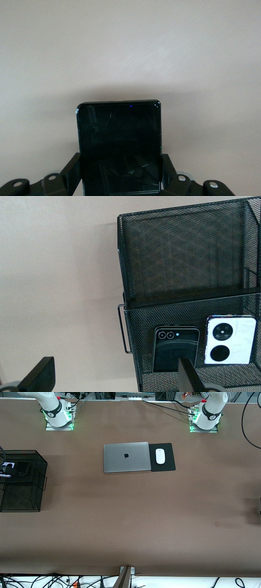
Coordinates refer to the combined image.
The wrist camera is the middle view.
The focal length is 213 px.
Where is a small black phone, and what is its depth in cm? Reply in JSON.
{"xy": [175, 348], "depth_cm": 34.0}
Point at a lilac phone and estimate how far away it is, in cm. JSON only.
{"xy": [230, 340], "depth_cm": 33.9}
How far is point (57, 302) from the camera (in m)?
0.474
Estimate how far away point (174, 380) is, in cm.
41.0
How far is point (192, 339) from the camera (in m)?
0.335
